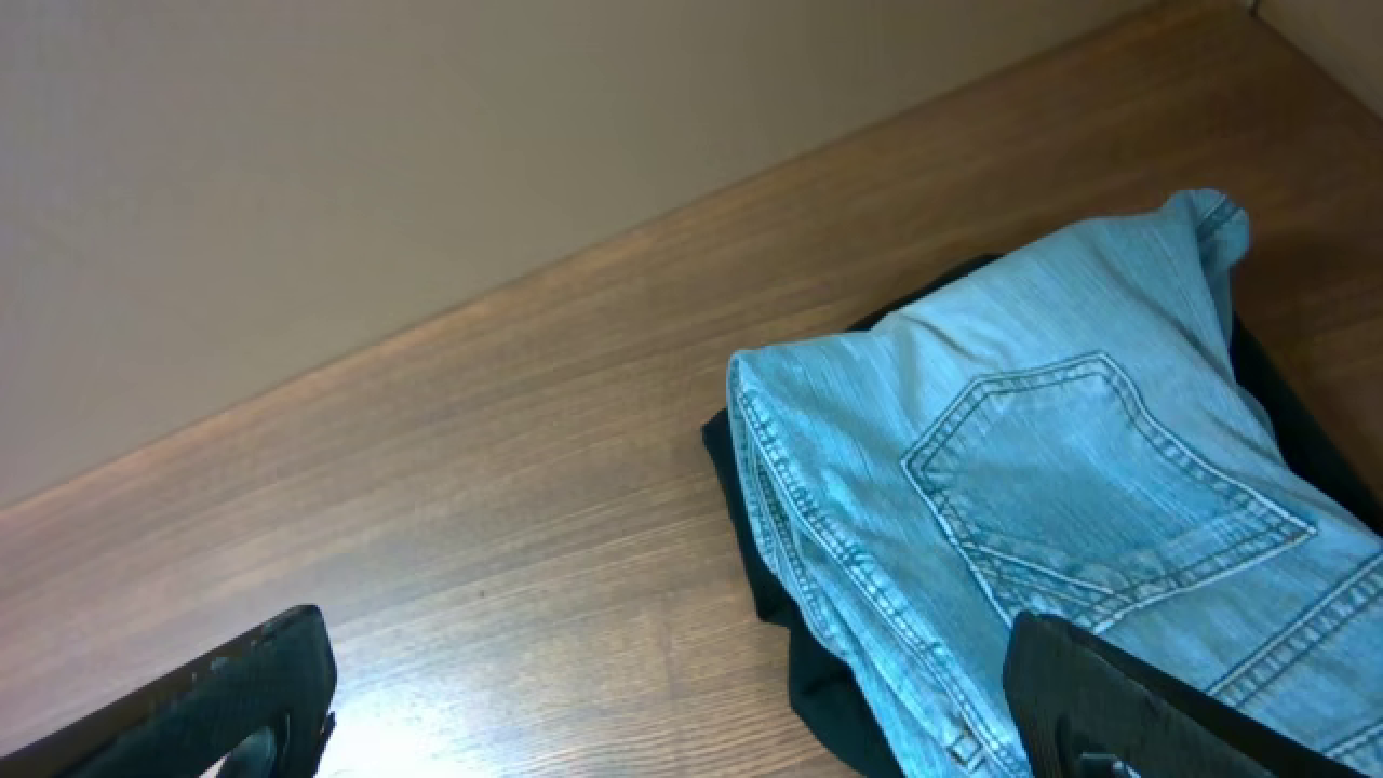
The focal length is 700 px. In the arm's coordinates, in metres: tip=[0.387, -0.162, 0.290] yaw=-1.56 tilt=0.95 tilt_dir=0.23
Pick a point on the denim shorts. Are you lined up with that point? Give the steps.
Denim shorts: at (1038, 498)
Going straight down, the gripper lands at: (852, 725)
Error right in the image: about 0.093 m
Error up in the image: about 0.092 m
Image right, in the arm's axes = (cos(yaw), sin(yaw)) = (cos(-1.56), sin(-1.56)) = (0.011, -1.000)
Image up, in the arm's axes = (-sin(yaw), cos(yaw)) = (1.000, 0.011)
Move = error right * image right + error up * image up = 0.093 * (0.011, -1.000) + 0.092 * (1.000, 0.011) = (0.093, -0.092) m
Target = tip + move = (0.387, -0.162) + (0.093, -0.092) = (0.480, -0.254) m
Distance to move = sqrt(0.093^2 + (-0.092)^2) = 0.131 m
Lined up (within 0.02 m)? 0.131 >= 0.02, so no
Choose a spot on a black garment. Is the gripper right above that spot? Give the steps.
Black garment: at (833, 671)
Going straight down, the gripper lands at: (852, 725)
Error right in the image: about -0.006 m
Error up in the image: about 0.023 m
Image right, in the arm's axes = (cos(yaw), sin(yaw)) = (cos(-1.56), sin(-1.56)) = (0.011, -1.000)
Image up, in the arm's axes = (-sin(yaw), cos(yaw)) = (1.000, 0.011)
Move = error right * image right + error up * image up = -0.006 * (0.011, -1.000) + 0.023 * (1.000, 0.011) = (0.023, 0.006) m
Target = tip + move = (0.387, -0.162) + (0.023, 0.006) = (0.410, -0.156) m
Distance to move = sqrt(0.023^2 + 0.006^2) = 0.024 m
Lined up (within 0.02 m)? 0.024 >= 0.02, so no
